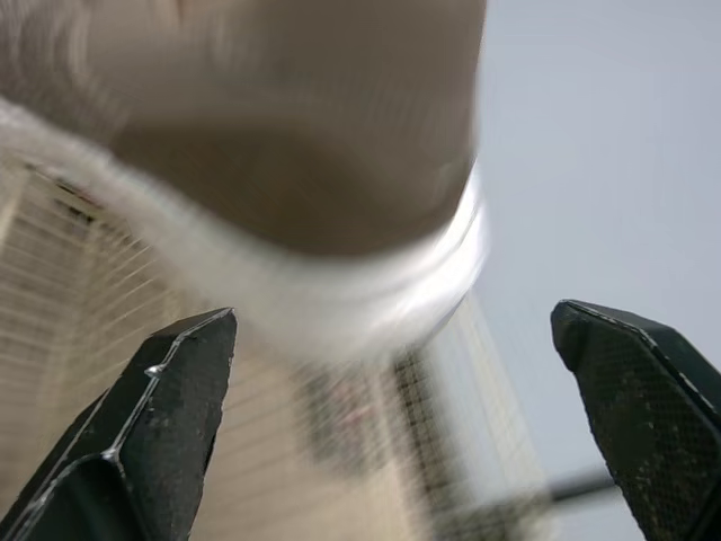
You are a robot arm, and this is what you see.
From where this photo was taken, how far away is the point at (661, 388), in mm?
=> Estimated at 68 millimetres.
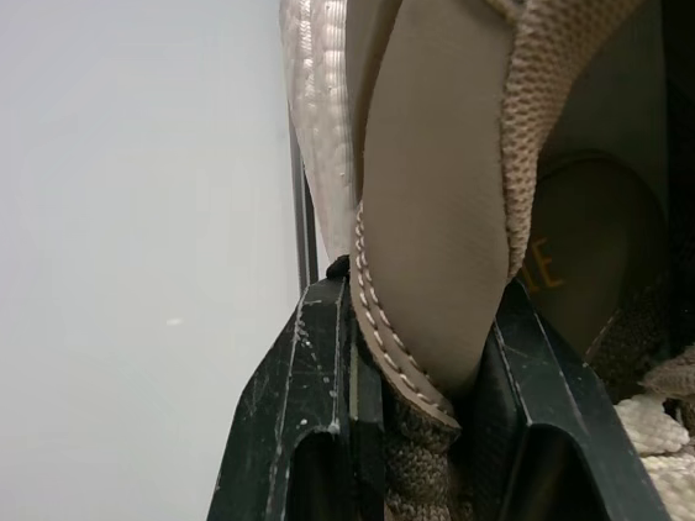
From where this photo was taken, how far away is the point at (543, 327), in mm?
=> Estimated at 66 millimetres.
